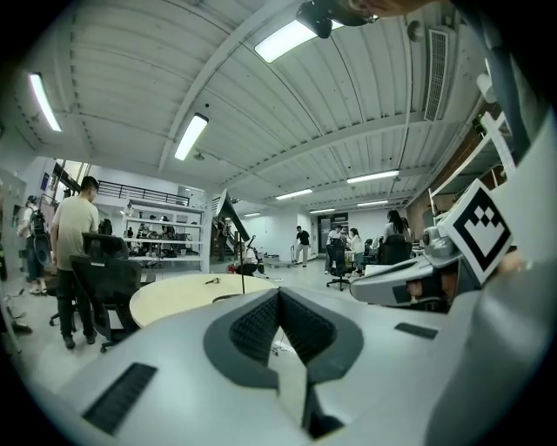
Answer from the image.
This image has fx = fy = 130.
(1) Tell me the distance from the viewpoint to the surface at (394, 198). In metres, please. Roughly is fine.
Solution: 4.5 meters
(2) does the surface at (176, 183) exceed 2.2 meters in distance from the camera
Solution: Yep
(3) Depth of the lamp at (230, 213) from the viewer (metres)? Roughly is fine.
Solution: 0.7 meters
